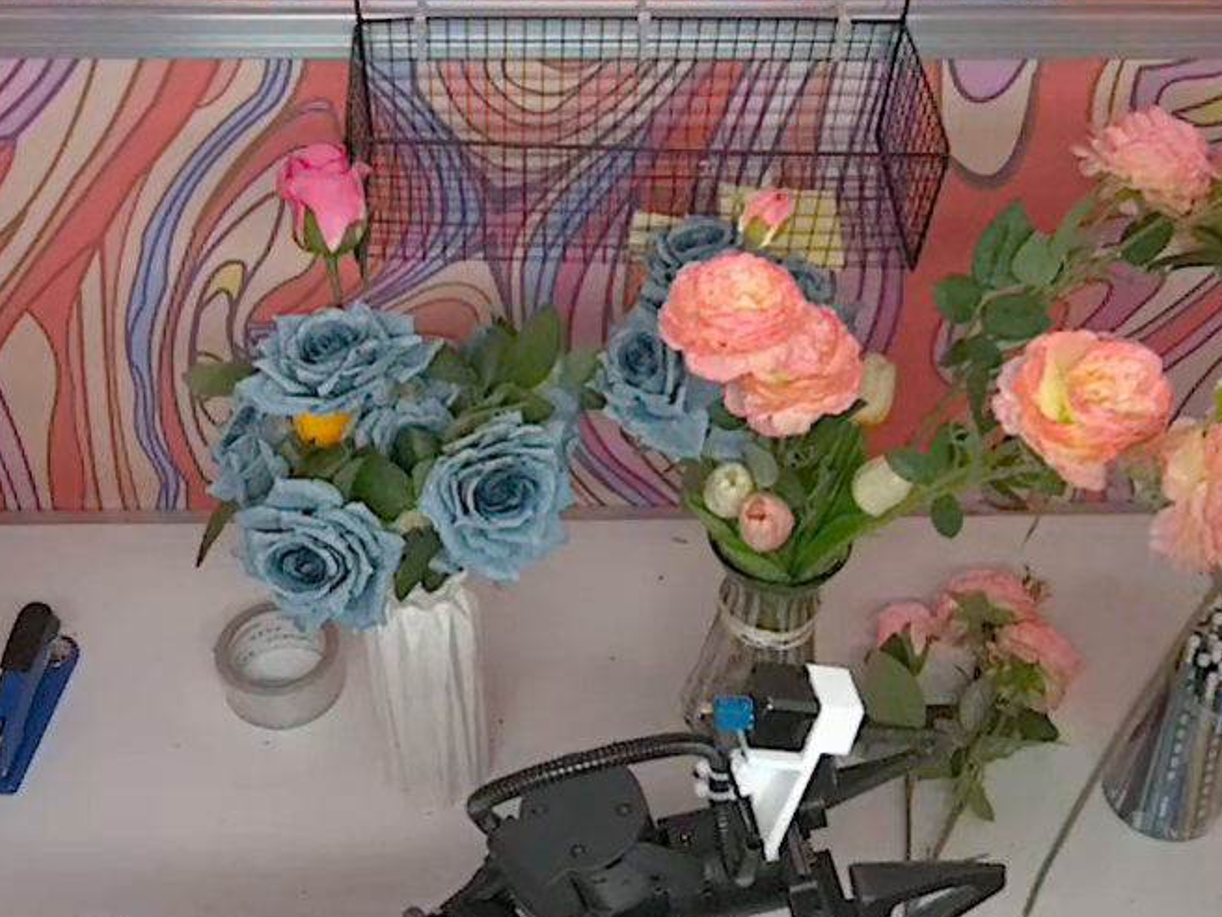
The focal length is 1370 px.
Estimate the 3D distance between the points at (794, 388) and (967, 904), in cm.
29.2
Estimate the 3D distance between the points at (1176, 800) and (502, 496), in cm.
57.9
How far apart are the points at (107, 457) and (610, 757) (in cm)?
81.7
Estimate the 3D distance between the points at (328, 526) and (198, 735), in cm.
42.7
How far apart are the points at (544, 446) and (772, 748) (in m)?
0.231
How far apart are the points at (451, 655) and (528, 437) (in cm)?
21.1
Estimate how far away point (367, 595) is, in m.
0.714
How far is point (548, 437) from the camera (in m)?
0.752
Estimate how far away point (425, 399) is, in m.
0.780
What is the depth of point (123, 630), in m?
1.132
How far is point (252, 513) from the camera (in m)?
0.724
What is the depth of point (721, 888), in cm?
65.3
